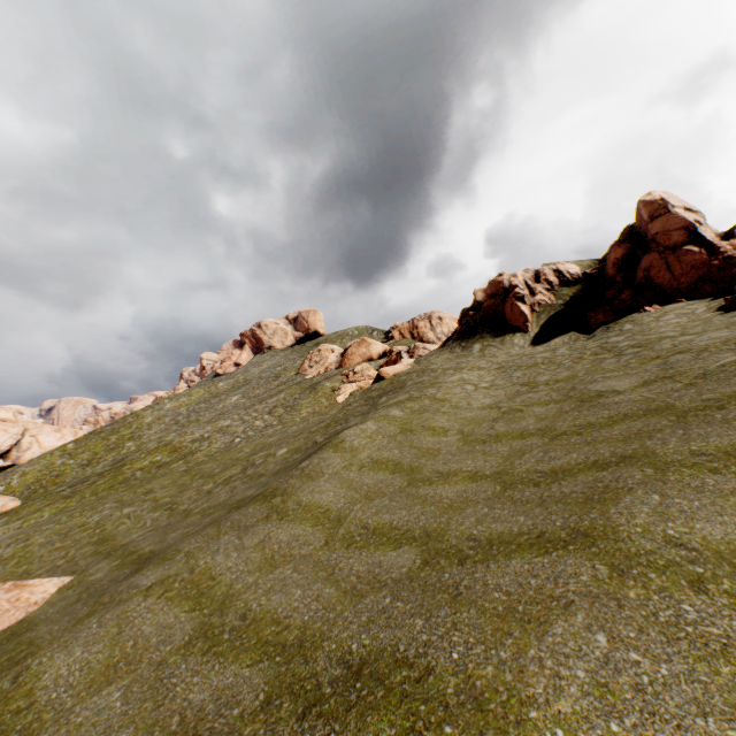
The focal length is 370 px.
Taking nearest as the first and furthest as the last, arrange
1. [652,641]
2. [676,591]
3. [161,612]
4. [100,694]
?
[652,641] < [676,591] < [100,694] < [161,612]

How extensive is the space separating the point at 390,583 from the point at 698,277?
26869 millimetres

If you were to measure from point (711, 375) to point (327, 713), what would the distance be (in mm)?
12620

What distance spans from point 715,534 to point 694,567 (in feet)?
2.74

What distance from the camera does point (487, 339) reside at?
96.0ft

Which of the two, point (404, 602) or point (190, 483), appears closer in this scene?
point (404, 602)

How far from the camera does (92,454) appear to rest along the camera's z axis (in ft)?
202

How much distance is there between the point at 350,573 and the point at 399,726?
389 cm

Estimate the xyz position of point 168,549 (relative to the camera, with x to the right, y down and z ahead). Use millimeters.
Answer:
(-6481, 5883, 11953)

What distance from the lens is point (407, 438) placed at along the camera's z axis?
47.2ft

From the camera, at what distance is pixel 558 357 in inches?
834

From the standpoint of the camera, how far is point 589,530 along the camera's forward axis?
214 inches

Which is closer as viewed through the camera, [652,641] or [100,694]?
[652,641]

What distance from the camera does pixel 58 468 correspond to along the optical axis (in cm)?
5747

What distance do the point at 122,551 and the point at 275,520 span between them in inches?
362

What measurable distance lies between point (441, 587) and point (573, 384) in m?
12.8

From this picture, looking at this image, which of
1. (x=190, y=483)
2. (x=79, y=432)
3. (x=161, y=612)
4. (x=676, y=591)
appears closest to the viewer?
(x=676, y=591)

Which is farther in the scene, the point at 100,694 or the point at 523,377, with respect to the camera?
the point at 523,377

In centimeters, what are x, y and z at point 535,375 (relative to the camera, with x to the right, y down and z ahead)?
(870, 39, 1914)

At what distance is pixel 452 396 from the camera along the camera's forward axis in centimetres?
1881

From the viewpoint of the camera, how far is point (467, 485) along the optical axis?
31.0 feet

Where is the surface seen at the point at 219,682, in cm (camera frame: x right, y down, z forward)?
(-208, 440, 515)

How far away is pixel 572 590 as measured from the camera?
425 centimetres
